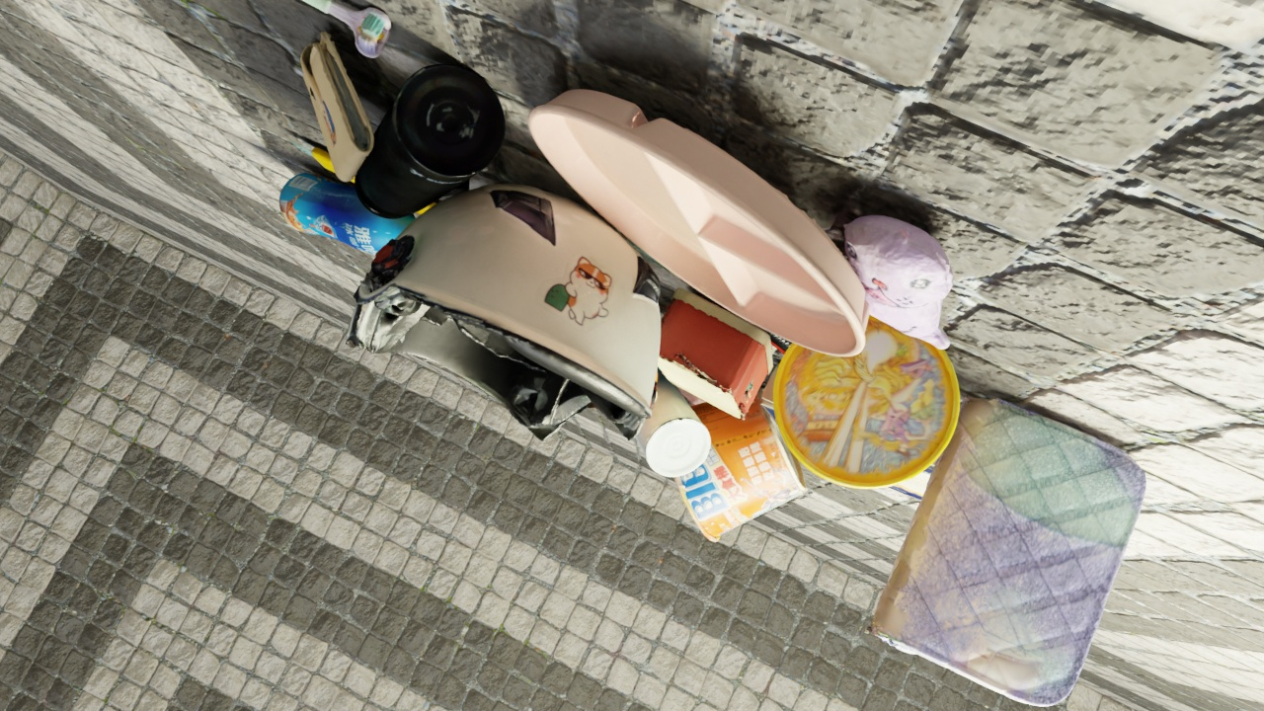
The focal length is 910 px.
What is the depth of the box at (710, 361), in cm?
77.5
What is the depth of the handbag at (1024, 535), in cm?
65.2
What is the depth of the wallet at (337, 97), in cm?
63.6
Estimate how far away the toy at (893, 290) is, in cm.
49.6
